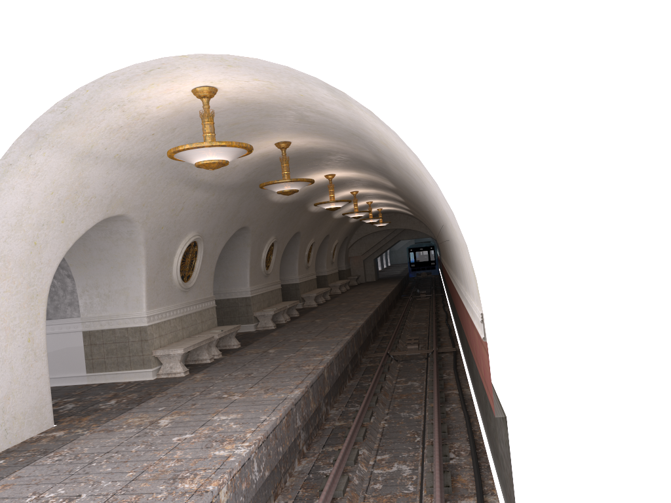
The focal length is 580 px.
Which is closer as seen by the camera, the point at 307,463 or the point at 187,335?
the point at 307,463

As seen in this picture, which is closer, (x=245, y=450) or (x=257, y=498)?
(x=245, y=450)

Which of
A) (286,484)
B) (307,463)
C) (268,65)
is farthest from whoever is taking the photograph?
(307,463)

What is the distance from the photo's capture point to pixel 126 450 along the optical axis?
6342 mm

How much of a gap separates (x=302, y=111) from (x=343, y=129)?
2.46 feet

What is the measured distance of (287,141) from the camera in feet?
34.1

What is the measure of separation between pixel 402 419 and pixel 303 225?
11.5 metres

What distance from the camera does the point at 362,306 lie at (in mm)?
20529

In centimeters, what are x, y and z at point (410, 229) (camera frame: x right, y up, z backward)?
(447, 131, -3466)

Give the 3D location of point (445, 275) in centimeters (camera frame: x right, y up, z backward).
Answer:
(452, -98, -2377)

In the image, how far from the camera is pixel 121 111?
22.3 ft

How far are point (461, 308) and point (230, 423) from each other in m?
5.11

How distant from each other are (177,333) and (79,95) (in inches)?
255

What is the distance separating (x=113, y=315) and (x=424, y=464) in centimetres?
612

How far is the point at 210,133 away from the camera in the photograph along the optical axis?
6.84 metres

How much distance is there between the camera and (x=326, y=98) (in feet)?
21.0

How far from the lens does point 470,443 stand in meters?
8.26

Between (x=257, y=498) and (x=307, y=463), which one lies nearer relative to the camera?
(x=257, y=498)

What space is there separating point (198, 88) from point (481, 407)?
20.9 ft

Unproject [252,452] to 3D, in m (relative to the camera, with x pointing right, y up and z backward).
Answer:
(-0.86, -2.09, -6.04)

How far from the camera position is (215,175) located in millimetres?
10861

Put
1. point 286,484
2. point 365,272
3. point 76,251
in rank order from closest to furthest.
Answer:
point 286,484 → point 76,251 → point 365,272

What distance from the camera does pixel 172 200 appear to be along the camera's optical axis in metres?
10.2
